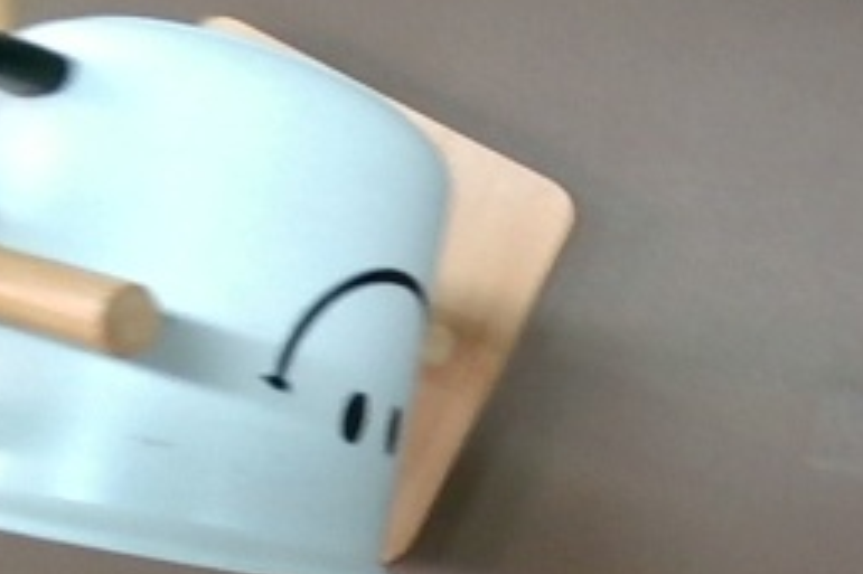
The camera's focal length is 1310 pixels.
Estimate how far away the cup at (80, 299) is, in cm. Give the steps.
Actual size ≈ 8.7 cm
Endpoints: (43, 534), (125, 17)
Size in pixels = √((125 - 43)² + (534 - 17)²) = 523 px
Distance from the camera = focal length × actual size / size in pixels = 1310 × 8.7 / 523 = 21.8 cm
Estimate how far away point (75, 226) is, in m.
0.21
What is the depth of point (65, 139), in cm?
21.1
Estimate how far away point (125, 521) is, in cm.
20.3
